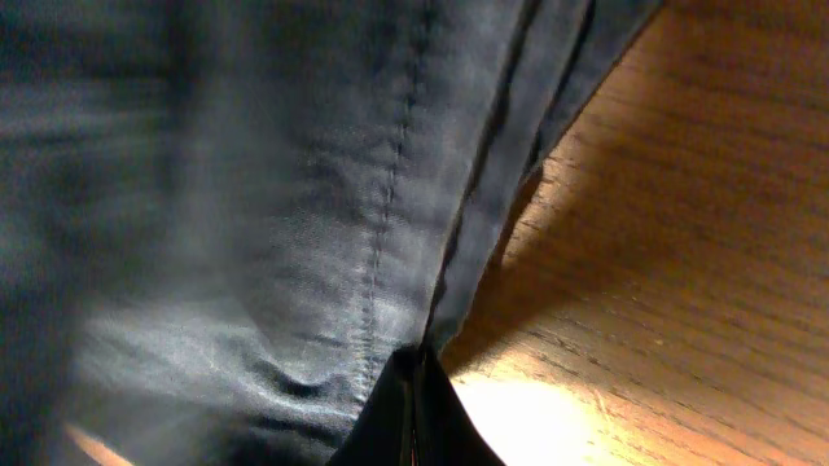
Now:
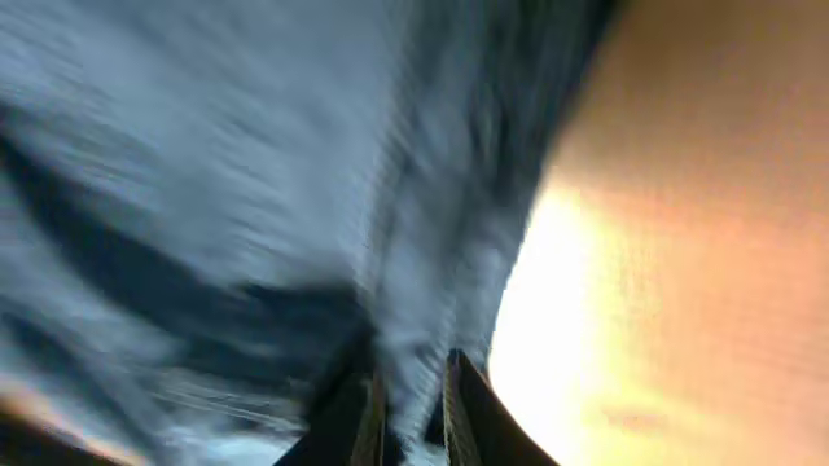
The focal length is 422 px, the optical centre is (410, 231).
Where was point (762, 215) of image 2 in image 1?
out of view
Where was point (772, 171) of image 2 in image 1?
out of view
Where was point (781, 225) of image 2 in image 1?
out of view
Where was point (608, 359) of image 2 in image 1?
out of view
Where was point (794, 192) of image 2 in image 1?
out of view
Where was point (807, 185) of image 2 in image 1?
out of view
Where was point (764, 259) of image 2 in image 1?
out of view
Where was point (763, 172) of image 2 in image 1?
out of view
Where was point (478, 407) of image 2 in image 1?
on the gripper
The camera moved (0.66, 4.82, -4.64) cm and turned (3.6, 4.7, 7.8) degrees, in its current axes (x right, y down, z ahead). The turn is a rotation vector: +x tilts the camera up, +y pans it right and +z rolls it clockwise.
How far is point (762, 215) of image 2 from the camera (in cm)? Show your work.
Same point in image 1: out of view, so can't triangulate
Depth by eye ≈ 11.0 cm
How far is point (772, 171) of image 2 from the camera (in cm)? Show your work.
Same point in image 1: out of view, so can't triangulate
Depth by eye ≈ 10.5 cm
